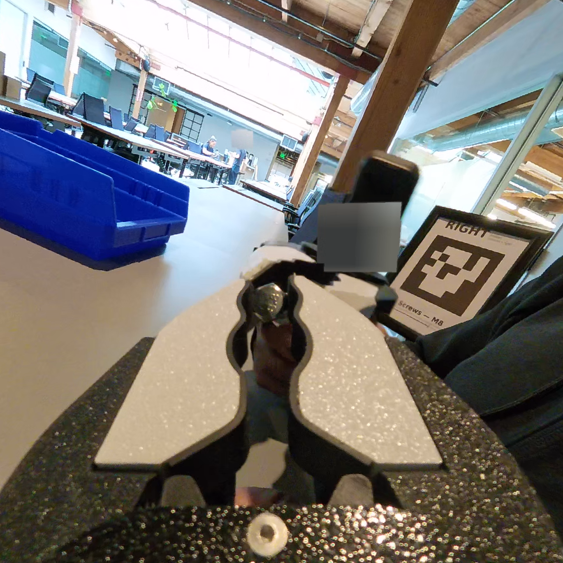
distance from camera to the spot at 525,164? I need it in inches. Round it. Around 167 inches
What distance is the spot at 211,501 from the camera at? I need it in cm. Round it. Around 17 centimeters
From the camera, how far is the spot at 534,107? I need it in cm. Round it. Around 275 centimeters
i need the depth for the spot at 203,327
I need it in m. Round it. Around 0.10 meters
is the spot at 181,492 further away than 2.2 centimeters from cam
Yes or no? Yes
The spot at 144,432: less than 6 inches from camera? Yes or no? Yes
